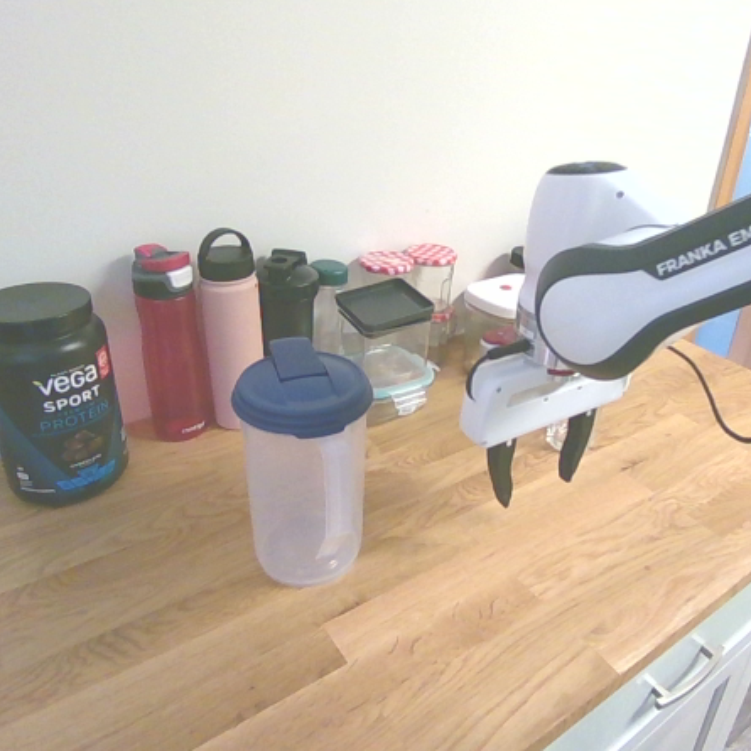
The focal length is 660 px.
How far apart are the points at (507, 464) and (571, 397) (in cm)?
9.3
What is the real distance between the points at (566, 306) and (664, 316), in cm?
6.6
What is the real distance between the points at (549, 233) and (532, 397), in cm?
16.1
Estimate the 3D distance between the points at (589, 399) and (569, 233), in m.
0.200
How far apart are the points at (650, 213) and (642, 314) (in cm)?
12.9
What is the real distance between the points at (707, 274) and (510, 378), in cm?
23.0
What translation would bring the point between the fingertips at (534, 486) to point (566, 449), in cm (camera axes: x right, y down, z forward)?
3.6, -4.0, 0.4
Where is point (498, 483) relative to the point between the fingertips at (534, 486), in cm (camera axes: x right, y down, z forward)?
-4.2, -1.1, -3.6
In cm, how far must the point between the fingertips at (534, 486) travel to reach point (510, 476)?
6.2
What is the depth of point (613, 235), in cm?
53.9
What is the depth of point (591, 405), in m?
0.677
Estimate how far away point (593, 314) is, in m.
0.444
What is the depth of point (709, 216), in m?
0.396
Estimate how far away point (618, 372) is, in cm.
45.9
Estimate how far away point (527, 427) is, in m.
0.637
